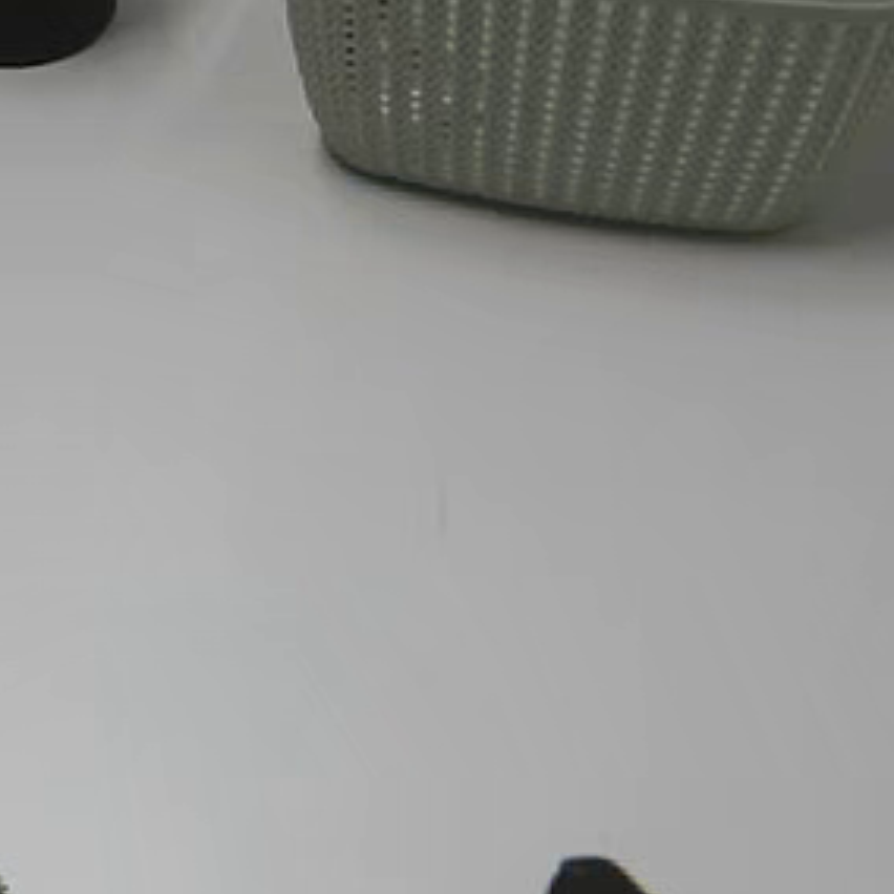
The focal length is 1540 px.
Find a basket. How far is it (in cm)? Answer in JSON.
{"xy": [612, 92], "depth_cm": 46.7}
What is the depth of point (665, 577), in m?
0.429
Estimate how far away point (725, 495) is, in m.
0.447
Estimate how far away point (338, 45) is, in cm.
48.6
